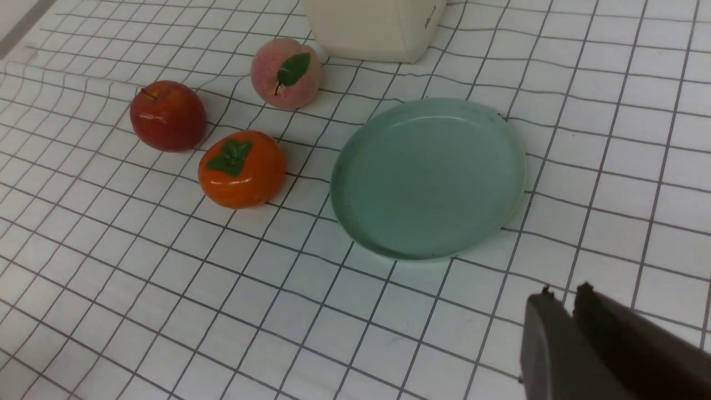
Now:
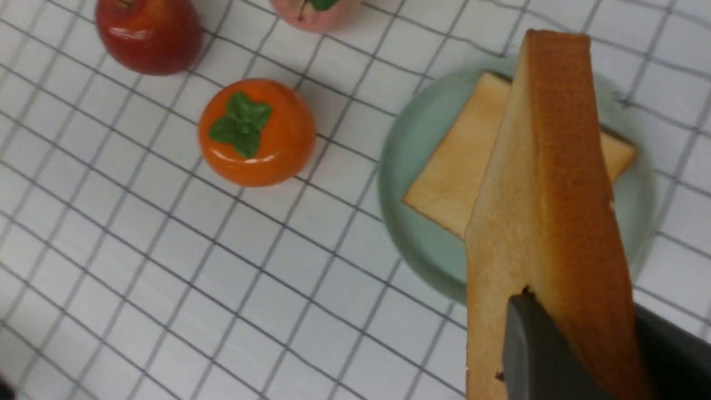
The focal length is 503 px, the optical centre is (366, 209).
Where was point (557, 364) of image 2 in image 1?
on the gripper
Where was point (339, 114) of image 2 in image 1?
[305, 158]
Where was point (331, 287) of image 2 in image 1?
[298, 276]
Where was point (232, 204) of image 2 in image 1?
[221, 232]
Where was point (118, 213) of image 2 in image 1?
[128, 253]
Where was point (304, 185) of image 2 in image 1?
[278, 209]
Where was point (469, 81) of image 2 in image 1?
[396, 120]
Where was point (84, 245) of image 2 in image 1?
[96, 283]
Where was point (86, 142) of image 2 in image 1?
[109, 209]
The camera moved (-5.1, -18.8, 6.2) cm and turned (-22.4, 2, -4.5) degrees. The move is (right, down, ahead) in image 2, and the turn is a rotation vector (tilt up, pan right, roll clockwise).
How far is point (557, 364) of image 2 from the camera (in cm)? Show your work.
Same point in image 1: it moves with the camera, so can't triangulate
Estimated depth ~ 8.3 cm
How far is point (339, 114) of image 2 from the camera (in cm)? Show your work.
Same point in image 1: (305, 158)
Lens distortion: small
Corrected for the turn = (305, 158) rotated by (22.4, -2, 4.5) degrees = (291, -68)
Disparity in y = -68 - 114 = -182 px
Pixels from centre = -68 - 209 = -277 px
Depth = (focal length * move down - pixels from centre * move ahead) / disparity = (503 * (-18.8) - (-277) * 6.2) / (-182) = (-9456.4 - (-1717.4)) / (-182) = -7739 / (-182) = 42.5 cm
